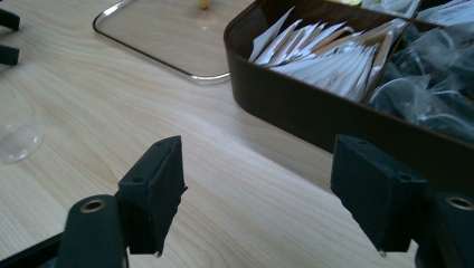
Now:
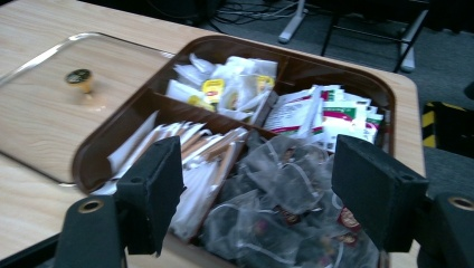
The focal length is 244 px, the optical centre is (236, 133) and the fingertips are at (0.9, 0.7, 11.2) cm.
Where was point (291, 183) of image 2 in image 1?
out of view
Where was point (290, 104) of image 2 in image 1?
[448, 8]
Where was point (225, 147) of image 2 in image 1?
[381, 37]
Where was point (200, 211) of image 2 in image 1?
[361, 91]
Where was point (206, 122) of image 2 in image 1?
[346, 21]
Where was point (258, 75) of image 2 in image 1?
out of view
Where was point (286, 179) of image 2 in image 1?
[469, 63]
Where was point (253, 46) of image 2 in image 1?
out of view
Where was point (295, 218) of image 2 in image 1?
out of view
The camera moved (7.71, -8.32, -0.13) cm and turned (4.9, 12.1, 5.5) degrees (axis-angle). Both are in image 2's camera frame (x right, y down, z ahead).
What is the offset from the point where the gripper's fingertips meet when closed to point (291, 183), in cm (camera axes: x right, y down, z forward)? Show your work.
In image 1: out of view, so can't triangulate
Estimated depth ≈ 19.6 cm
Right of the camera = (x − centre x) × depth / focal length = (291 − 236) × 19.6 / 244 = 4.4 cm
Down from the camera = (y − centre y) × depth / focal length = (183 − 133) × 19.6 / 244 = 4.0 cm
From the fingertips = (right, down, depth) − fingertips = (4.4, 4.0, 19.6) − (0.9, 0.7, 11.2) = (3.5, 3.3, 8.4) cm
Between the fingers? no
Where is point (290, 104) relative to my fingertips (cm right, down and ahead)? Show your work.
In image 1: (448, 8)
Lens distortion: small
With the camera's turn undone = (448, 8) rotated by (-4.9, -12.1, -5.5) degrees = (356, 34)
Shift in y = 34 − 104 = -70 px
Pixels from centre = 34 − 133 = -99 px
Depth = (focal length × move down − pixels from centre × move ahead) / shift = (244 × (-8.32) − (-99) × (-0.13)) / (-70) = (-2030.08 − 12.87) / (-70) = -2042.95 / (-70) = 29.2 cm
Right of the camera = (x − centre x) × depth / focal length = (290 − 236) × 29.2 / 244 = 6.5 cm
Down from the camera = (y − centre y) × depth / focal length = (104 − 133) × 29.2 / 244 = -3.5 cm
From the fingertips = (right, down, depth) − fingertips = (6.5, -3.5, 29.2) − (0.9, 0.7, 11.2) = (5.6, -4.2, 18.0) cm
Between the fingers? no
